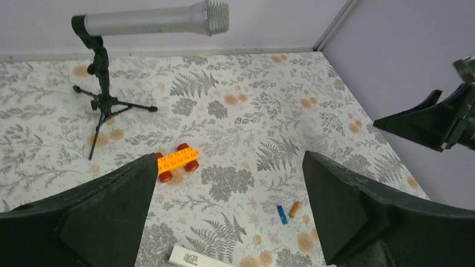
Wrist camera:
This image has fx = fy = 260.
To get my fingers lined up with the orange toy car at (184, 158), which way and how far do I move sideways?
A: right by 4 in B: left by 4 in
B: left by 4 in
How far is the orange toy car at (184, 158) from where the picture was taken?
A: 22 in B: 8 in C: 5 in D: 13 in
A: 22 in
